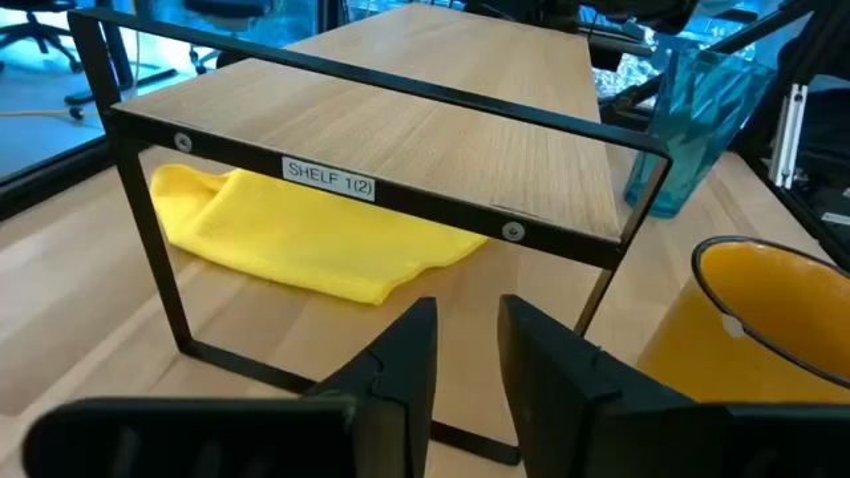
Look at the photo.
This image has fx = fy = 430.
Of two statements, 'the yellow cloth at x=287, y=233 is left of the centre' and 'the yellow cloth at x=287, y=233 is right of the centre', which is true, the first or the second? -> the first
Suppose a fan blew on the orange mug at x=748, y=344 from the side that faces away from the centre of the picture. Which way would it get pushed, right or left? -> left
Hit the orange mug at x=748, y=344 from its right side, as seen in the image: would it move toward the picture's middle? -> yes
If you were aiming the camera, would you swing it right or left to put the yellow cloth at x=287, y=233 dead centre? -> left
